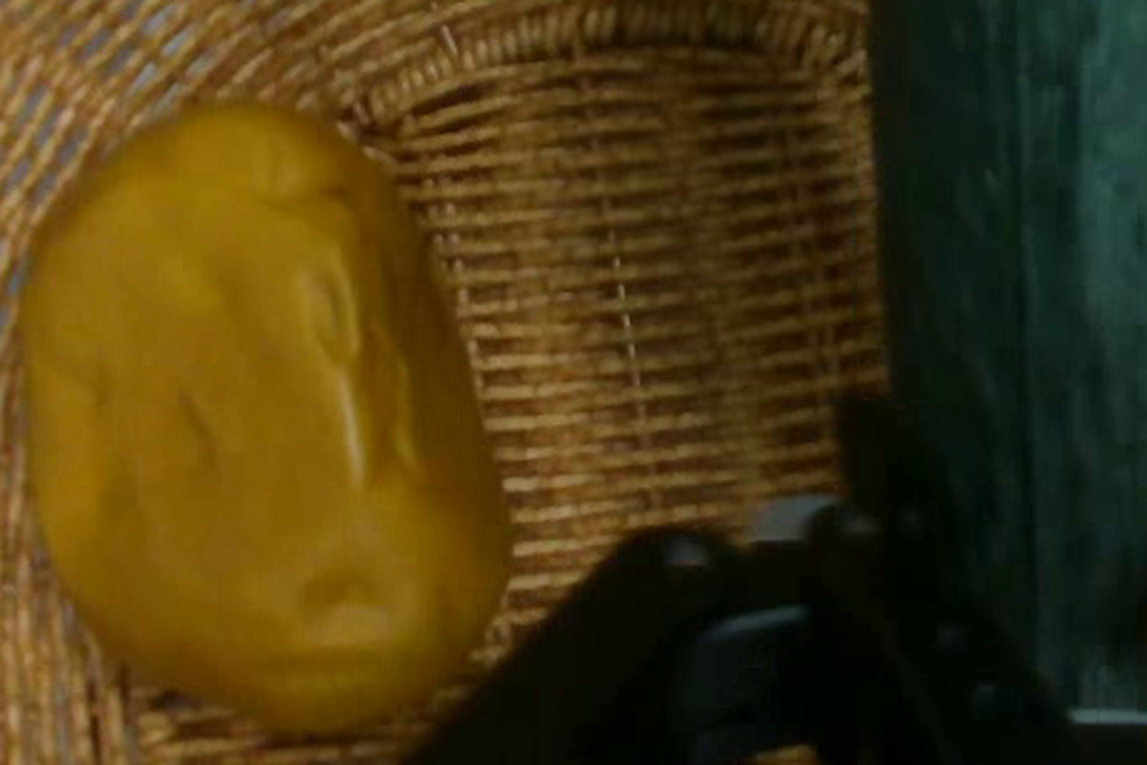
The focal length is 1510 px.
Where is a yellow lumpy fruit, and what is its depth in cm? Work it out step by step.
Location: (253, 406)
Edge pixels: (157, 124), (340, 734)
Size in pixels = sqrt((340 - 157)**2 + (734 - 124)**2) = 637 px
Physical size ~ 9.0 cm
Distance from the camera = focal length * physical size / size in pixels = 1510 * 9.0 / 637 = 21.3 cm
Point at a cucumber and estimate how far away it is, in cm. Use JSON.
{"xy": [1040, 106], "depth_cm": 13.5}
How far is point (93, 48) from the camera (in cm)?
23.7
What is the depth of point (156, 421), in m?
0.202
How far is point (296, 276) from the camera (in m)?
0.205
